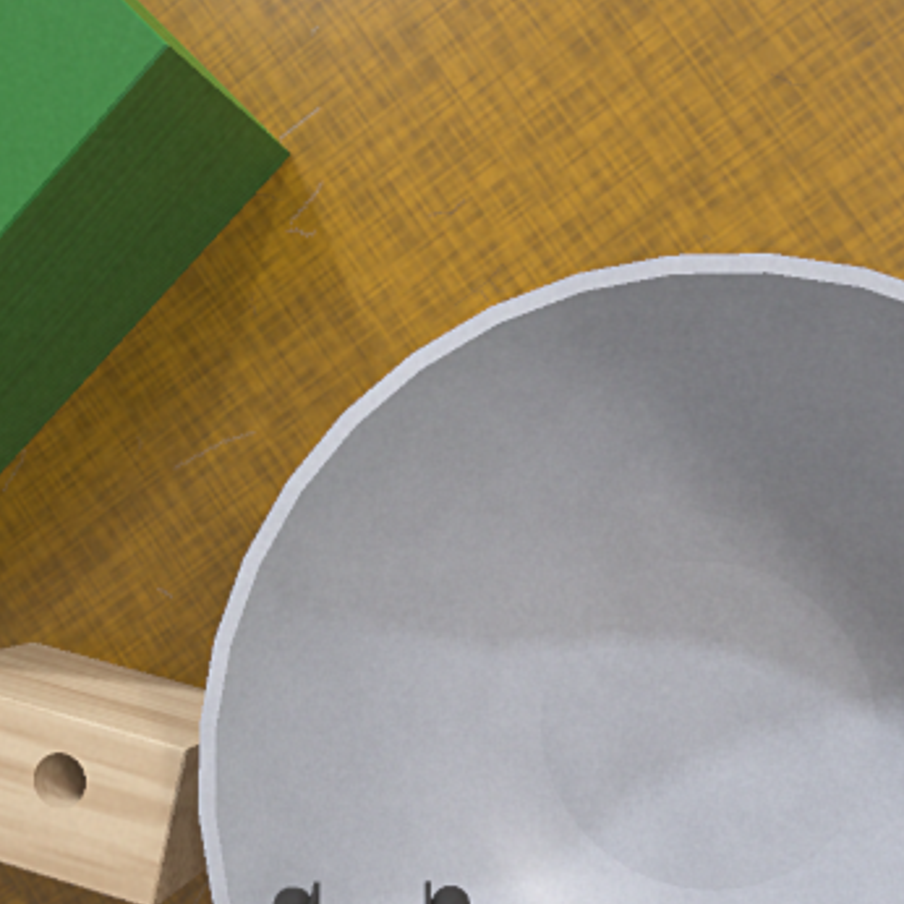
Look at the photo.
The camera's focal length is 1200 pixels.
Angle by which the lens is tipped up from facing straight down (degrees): 11
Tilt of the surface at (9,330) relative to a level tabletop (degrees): 90
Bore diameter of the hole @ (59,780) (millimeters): 11
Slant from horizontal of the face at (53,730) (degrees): 1
